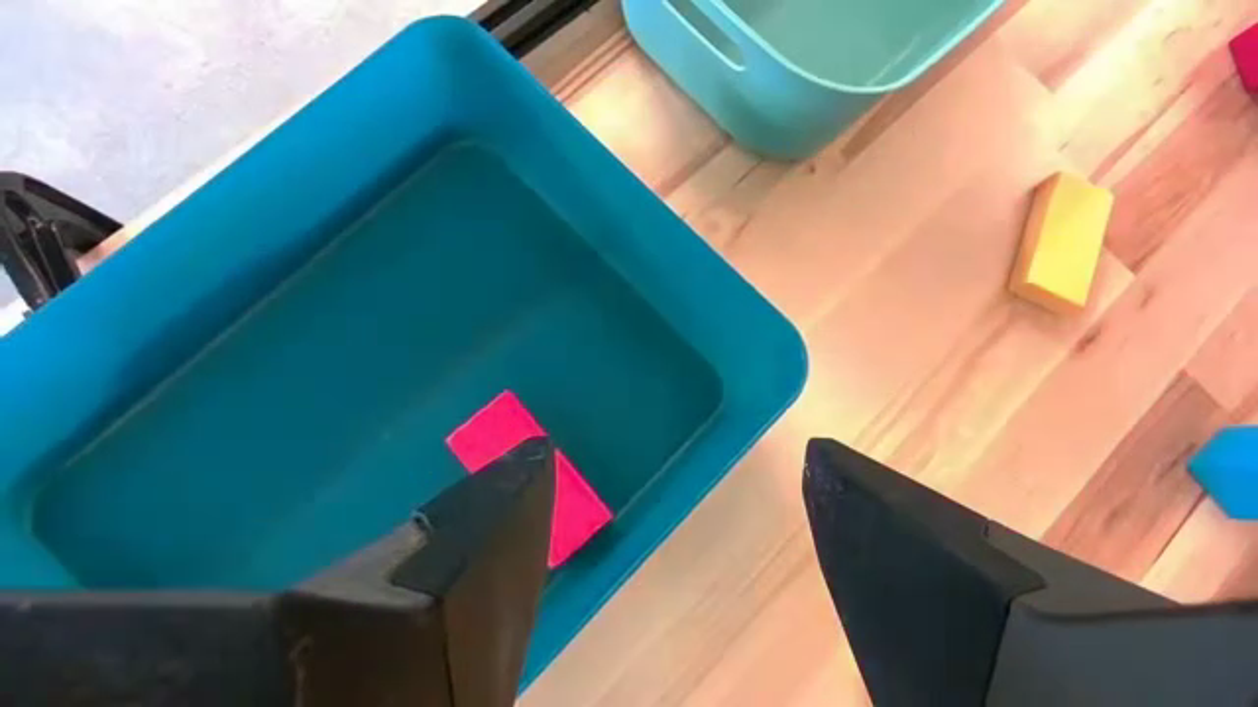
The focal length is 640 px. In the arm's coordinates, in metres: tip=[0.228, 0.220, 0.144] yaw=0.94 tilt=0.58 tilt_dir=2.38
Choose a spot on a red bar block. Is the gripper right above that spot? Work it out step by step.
Red bar block: at (500, 425)
Spot straight below the gripper: (628, 491)
Gap right in the picture ≈ -0.049 m
Gap up in the picture ≈ 0.023 m
Picture right, in the arm's axes = (cos(yaw), sin(yaw)) = (cos(0.94), sin(0.94)) = (0.590, 0.808)
Picture up, in the arm's axes = (-sin(yaw), cos(yaw)) = (-0.808, 0.590)
Move = gap right × picture right + gap up × picture up = -0.049 × (0.590, 0.808) + 0.023 × (-0.808, 0.590) = (-0.047, -0.026) m
Goal = tip + move = (0.228, 0.220) + (-0.047, -0.026) = (0.181, 0.194) m
Distance to move = √((-0.047)² + (-0.026)²) = 0.054 m
Lined up (within 0.02 m)? 0.054 ≥ 0.02, so no
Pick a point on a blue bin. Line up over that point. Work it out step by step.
Blue bin: at (767, 95)
Spot straight below the gripper: (628, 491)
Gap right in the picture ≈ 0.050 m
Gap up in the picture ≈ 0.145 m
Picture right, in the arm's axes = (cos(yaw), sin(yaw)) = (cos(0.94), sin(0.94)) = (0.590, 0.808)
Picture up, in the arm's axes = (-sin(yaw), cos(yaw)) = (-0.808, 0.590)
Move = gap right × picture right + gap up × picture up = 0.050 × (0.590, 0.808) + 0.145 × (-0.808, 0.590) = (-0.088, 0.126) m
Goal = tip + move = (0.228, 0.220) + (-0.088, 0.126) = (0.140, 0.346) m
Distance to move = √((-0.088)² + 0.126²) = 0.154 m
Lined up to begin with (within 0.02 m)? 0.154 ≥ 0.02, so no
